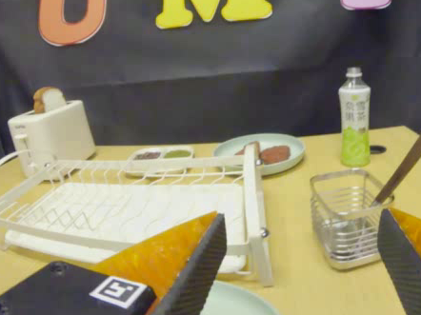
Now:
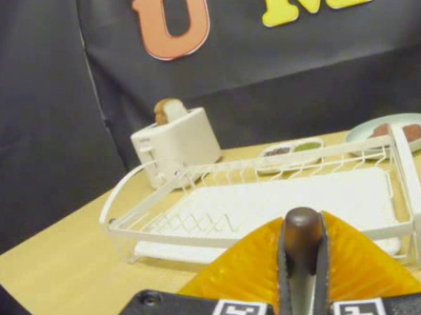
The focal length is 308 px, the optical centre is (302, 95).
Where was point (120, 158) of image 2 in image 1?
[0, 141]
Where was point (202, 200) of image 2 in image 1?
[67, 195]
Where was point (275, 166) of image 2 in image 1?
[141, 170]
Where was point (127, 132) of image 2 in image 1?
[7, 115]
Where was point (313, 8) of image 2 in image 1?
[208, 16]
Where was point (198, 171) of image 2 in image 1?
[66, 166]
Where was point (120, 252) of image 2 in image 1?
out of view
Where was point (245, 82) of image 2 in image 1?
[125, 81]
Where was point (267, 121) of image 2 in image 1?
[140, 123]
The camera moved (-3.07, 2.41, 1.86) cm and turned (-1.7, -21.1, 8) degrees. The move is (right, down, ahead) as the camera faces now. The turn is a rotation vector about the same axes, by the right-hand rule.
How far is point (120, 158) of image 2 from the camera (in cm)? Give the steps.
Match in image 1: (0, 141)
Lens distortion: too large to triangulate
Depth by eye ≈ 101.2 cm
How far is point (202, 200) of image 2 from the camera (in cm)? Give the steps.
Match in image 1: (67, 195)
Lens distortion: too large to triangulate
Depth by eye ≈ 50.9 cm
